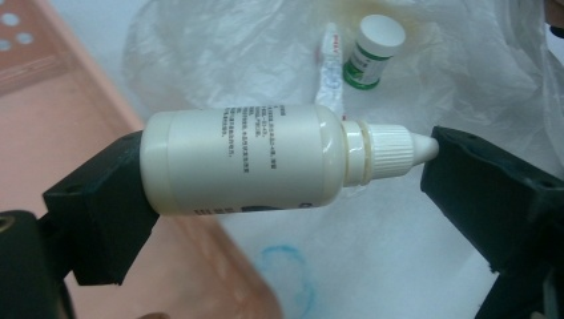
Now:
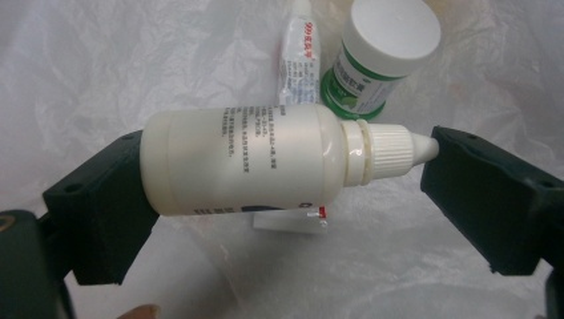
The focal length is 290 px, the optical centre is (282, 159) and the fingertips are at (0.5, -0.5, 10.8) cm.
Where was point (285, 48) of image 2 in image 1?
[322, 47]
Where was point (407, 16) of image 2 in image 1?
[388, 27]
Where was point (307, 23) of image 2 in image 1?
[335, 35]
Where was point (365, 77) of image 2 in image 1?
[367, 58]
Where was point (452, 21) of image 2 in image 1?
[418, 39]
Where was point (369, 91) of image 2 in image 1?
[369, 67]
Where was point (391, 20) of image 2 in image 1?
[381, 29]
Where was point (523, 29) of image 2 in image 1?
[459, 44]
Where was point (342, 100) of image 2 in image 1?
[355, 75]
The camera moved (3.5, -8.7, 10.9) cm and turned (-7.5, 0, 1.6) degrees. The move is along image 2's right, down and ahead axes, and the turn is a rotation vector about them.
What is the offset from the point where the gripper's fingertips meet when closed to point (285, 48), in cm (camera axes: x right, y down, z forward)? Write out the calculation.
In image 1: (322, 47)
Lens distortion: small
With the camera's turn undone = (322, 47) rotated by (7.5, 0, -1.6) degrees = (321, 0)
Parallax in y = 0 − 48 = -48 px
Pixels from centre = 0 − 159 = -159 px
Depth = (focal length × move down − pixels from centre × move ahead) ÷ parallax = (290 × (-8.7) − (-159) × 10.9) ÷ (-48) = (-2523 − (-1733.1)) ÷ (-48) = -789.9 ÷ (-48) = 16.5 cm
Right of the camera = (x − centre x) × depth ÷ focal length = (285 − 282) × 16.5 ÷ 290 = 0.2 cm
Down from the camera = (y − centre y) × depth ÷ focal length = (48 − 159) × 16.5 ÷ 290 = -6.3 cm
Offset = (right, down, depth) − fingertips = (0.2, -6.3, 16.5) − (0.5, -0.5, 10.8) = (-0.3, -5.8, 5.7) cm
Is that point where the fingertips would close? no
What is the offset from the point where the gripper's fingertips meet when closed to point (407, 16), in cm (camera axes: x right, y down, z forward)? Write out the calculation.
In image 1: (388, 27)
Lens distortion: small
With the camera's turn undone = (388, 27) rotated by (7.5, 0, -1.6) degrees = (391, -25)
Parallax in y = -25 − 16 = -41 px
Pixels from centre = -25 − 159 = -184 px
Depth = (focal length × move down − pixels from centre × move ahead) ÷ parallax = (290 × (-8.7) − (-184) × 10.9) ÷ (-41) = (-2523 − (-2005.6)) ÷ (-41) = -517.4 ÷ (-41) = 12.6 cm
Right of the camera = (x − centre x) × depth ÷ focal length = (407 − 282) × 12.6 ÷ 290 = 5.4 cm
Down from the camera = (y − centre y) × depth ÷ focal length = (16 − 159) × 12.6 ÷ 290 = -6.2 cm
Offset = (right, down, depth) − fingertips = (5.4, -6.2, 12.6) − (0.5, -0.5, 10.8) = (4.9, -5.7, 1.8) cm
Is that point where the fingertips would close? no
